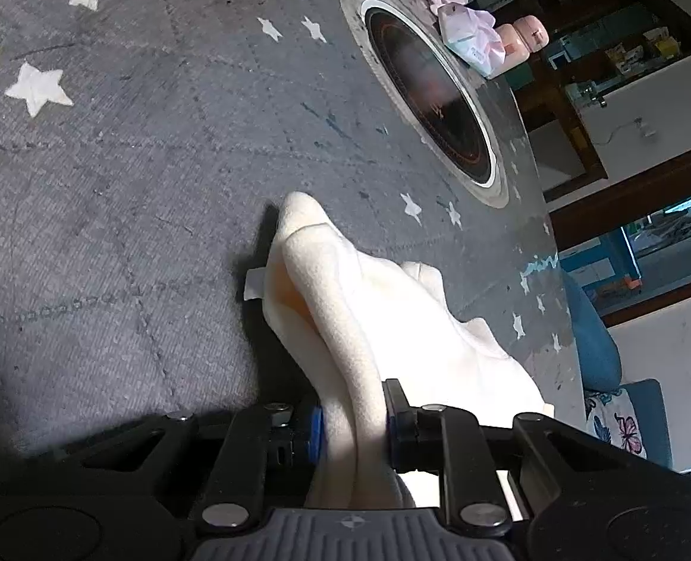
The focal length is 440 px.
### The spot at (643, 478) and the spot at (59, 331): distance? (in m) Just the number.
0.144

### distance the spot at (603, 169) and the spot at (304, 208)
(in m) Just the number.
2.656

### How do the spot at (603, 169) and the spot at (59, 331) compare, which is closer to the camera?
spot at (59, 331)

